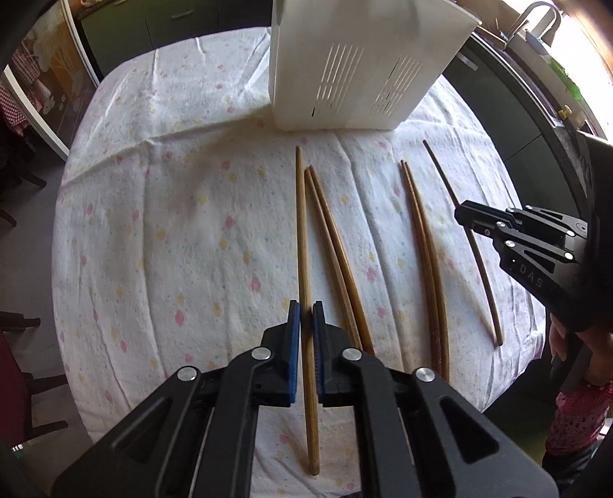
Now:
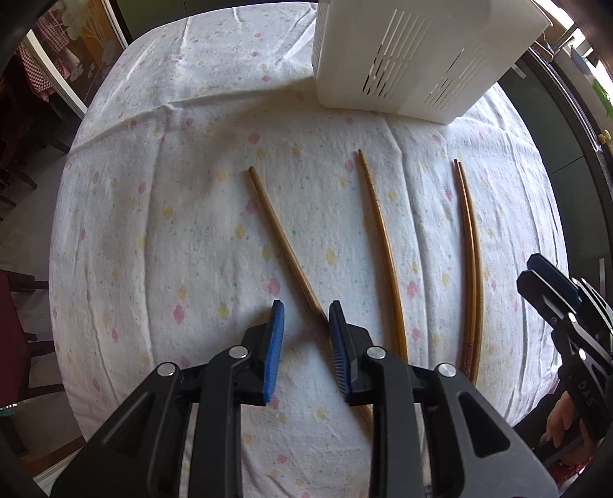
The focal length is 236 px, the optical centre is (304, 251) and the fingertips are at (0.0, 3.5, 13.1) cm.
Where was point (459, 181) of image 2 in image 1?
[406, 179]
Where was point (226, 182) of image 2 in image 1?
[207, 205]
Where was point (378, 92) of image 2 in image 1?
[326, 113]
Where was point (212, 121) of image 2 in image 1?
[189, 153]
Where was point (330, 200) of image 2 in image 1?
[293, 210]
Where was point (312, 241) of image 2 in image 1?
[282, 244]
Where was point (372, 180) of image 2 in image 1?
[326, 189]
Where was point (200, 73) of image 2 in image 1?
[172, 108]
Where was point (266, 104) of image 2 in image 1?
[233, 133]
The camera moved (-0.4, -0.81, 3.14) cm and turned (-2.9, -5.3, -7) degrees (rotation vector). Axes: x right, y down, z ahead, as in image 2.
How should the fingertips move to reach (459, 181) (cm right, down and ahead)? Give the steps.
In image 1: (406, 179)
Lens distortion: too large to triangulate
Depth: about 15.5 cm
Right of the camera: about 12.6 cm
Down from the camera: about -5.6 cm
From the fingertips = (right, down, depth) - fingertips = (12.6, -5.6, 15.5) - (0.0, 3.5, 13.1) = (12.6, -9.1, 2.4) cm
Between the fingers? no
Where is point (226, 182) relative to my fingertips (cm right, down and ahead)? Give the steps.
In image 1: (207, 205)
Lens distortion: too large to triangulate
Depth: about 13.8 cm
Right of the camera: about -4.9 cm
Down from the camera: about -4.3 cm
From the fingertips = (right, down, depth) - fingertips = (-4.9, -4.3, 13.8) - (0.0, 3.5, 13.1) = (-4.9, -7.8, 0.7) cm
Between the fingers? no
